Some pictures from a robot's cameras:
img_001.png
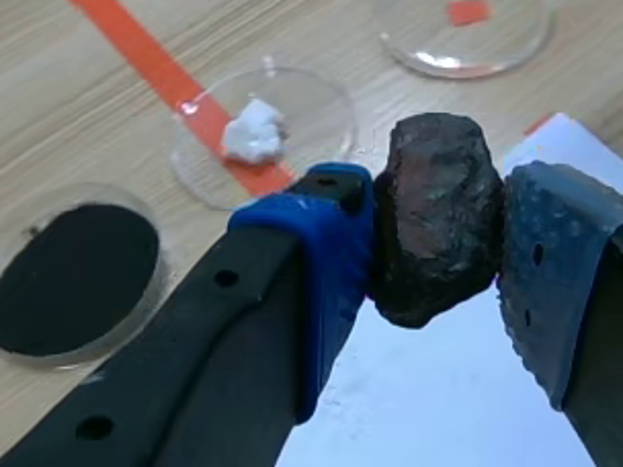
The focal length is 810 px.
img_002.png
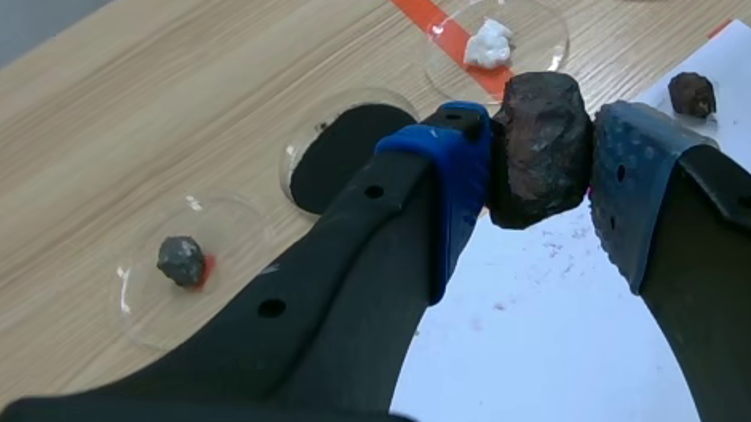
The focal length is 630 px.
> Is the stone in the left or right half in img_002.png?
Right.
